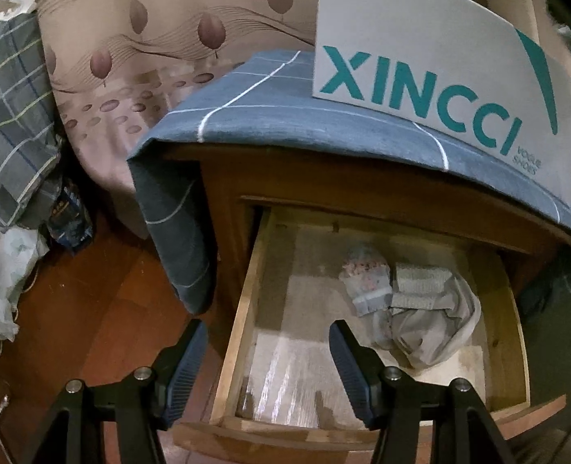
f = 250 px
### The spot at (x=140, y=287): how much farther than the spot at (x=294, y=59)? I need it in inches.
10.3

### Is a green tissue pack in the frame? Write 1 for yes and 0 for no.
0

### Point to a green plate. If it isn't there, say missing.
missing

### What's the distance from my viewpoint to the blue checked cloth at (x=255, y=108)? I need it in inches. If it isn't there, say missing.
5.1

### I need to know: is the spot at (x=164, y=180) nearer the camera than the spot at (x=173, y=255) is? Write 1 for yes and 0 for no.
1

